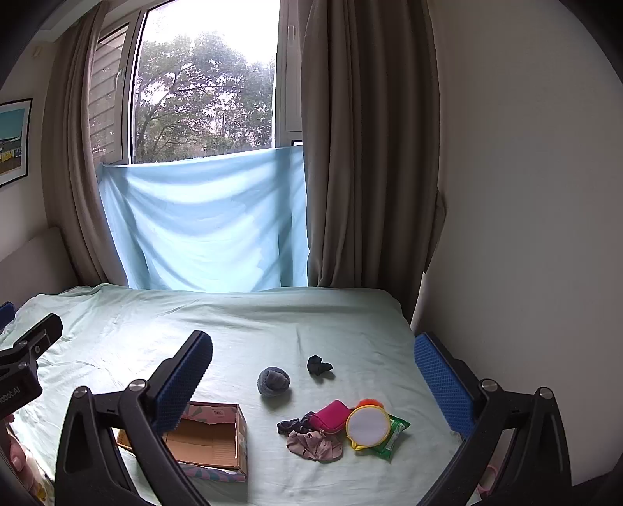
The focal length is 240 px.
[request] Could you estimate how far the spot at (x=243, y=227) is from the camera?
[reply] 110.5 centimetres
[request] Estimate how far from the lens the spot at (x=469, y=429) is.
[reply] 5.5 centimetres
[request] Straight-line distance, the spot at (x=296, y=269) to the spot at (x=182, y=153)?
[reply] 84.9 centimetres
[request] Distance of the spot at (x=136, y=280) relative to the spot at (x=243, y=227)?
[reply] 81.5 centimetres
